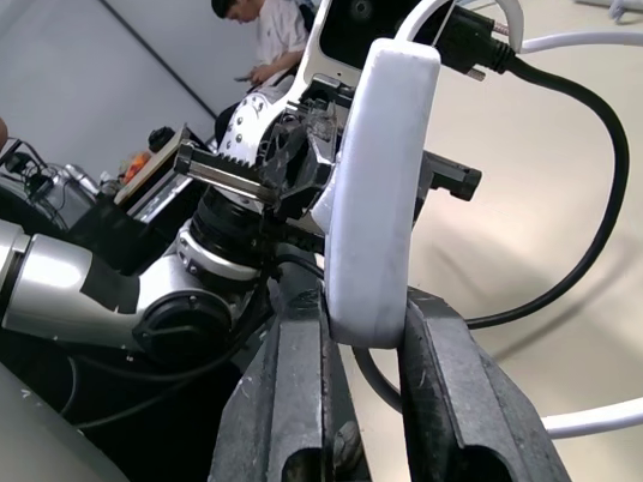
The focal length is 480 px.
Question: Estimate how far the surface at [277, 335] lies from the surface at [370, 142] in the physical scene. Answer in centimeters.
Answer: Roughly 3.7 cm

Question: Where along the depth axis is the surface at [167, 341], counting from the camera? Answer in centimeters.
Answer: Roughly 32.4 cm

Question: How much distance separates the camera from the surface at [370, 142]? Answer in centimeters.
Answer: Roughly 8.4 cm

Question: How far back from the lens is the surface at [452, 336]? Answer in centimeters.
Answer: Roughly 7.5 cm

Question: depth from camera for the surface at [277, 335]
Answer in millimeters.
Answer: Roughly 76 mm

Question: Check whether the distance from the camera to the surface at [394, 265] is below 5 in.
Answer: Yep

